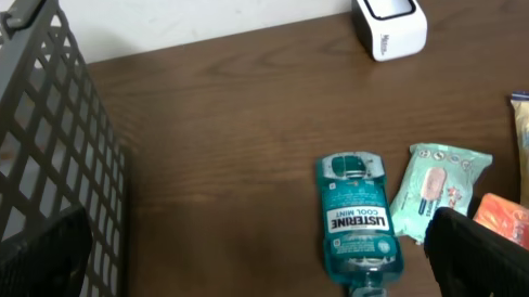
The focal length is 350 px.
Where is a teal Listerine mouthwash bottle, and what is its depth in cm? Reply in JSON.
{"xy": [364, 263], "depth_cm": 31.3}
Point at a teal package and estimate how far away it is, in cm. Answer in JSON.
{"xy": [446, 167], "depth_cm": 37.4}
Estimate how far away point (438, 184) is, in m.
0.36
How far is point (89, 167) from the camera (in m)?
0.31
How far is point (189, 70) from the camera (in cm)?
61.4
